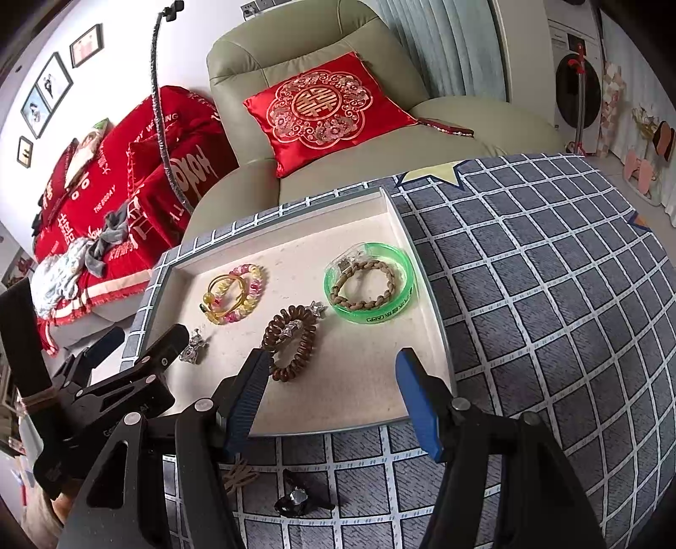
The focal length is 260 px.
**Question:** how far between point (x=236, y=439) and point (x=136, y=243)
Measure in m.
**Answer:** 0.883

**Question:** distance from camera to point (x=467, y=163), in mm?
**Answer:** 277

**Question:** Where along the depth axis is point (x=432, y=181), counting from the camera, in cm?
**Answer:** 28.1

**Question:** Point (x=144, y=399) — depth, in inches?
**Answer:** 4.2

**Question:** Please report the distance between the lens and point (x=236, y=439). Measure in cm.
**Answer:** 7.0

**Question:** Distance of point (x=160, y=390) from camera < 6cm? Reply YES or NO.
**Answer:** NO.

